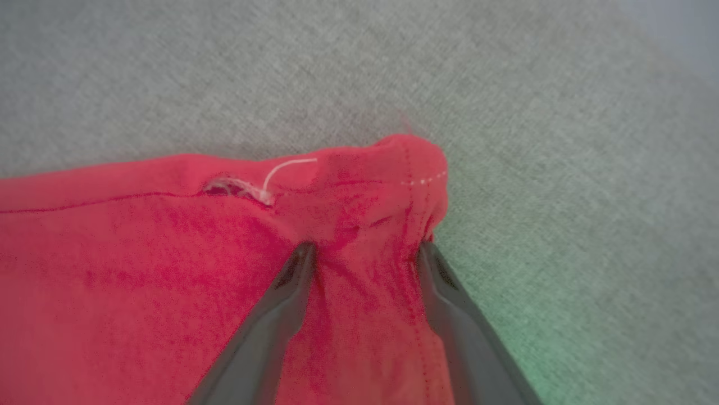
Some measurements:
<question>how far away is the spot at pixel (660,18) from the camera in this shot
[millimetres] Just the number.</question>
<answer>102</answer>
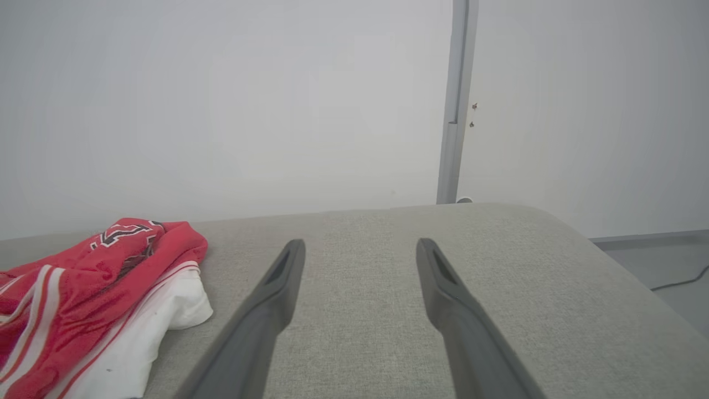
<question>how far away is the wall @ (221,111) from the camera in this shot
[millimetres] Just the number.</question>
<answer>523</answer>
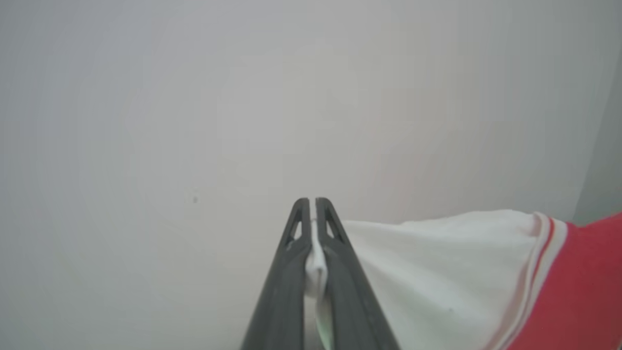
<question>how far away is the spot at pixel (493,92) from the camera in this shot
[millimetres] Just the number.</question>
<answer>413</answer>
